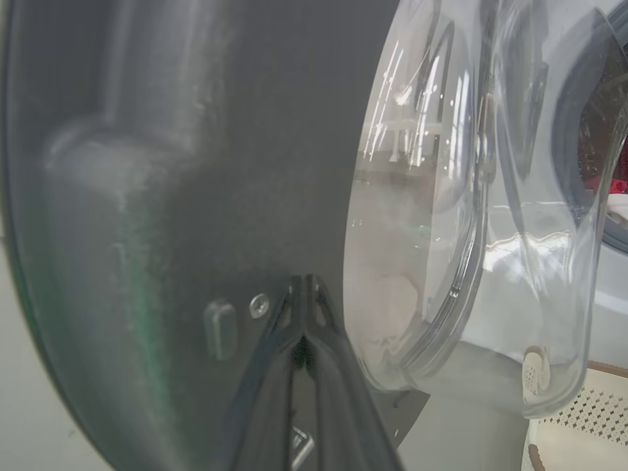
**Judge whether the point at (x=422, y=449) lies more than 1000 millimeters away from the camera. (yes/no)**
No.

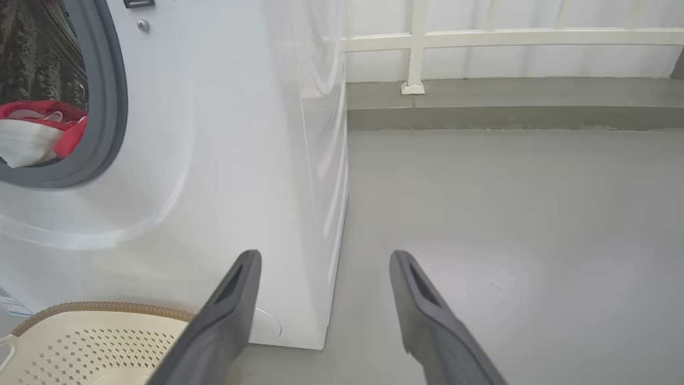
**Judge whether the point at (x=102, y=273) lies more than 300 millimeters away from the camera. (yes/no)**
Yes.

